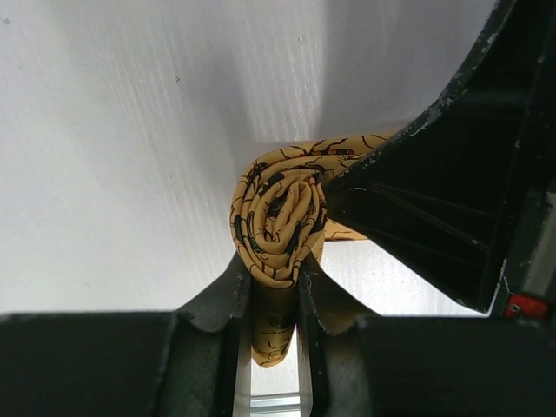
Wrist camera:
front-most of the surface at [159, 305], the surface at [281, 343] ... the surface at [281, 343]
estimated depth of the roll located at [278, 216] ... 4.4 inches
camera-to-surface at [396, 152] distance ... 4.0 inches
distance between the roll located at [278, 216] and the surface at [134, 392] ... 3.3 inches
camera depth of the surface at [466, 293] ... 3.8 inches
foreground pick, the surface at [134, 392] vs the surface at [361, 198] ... the surface at [134, 392]
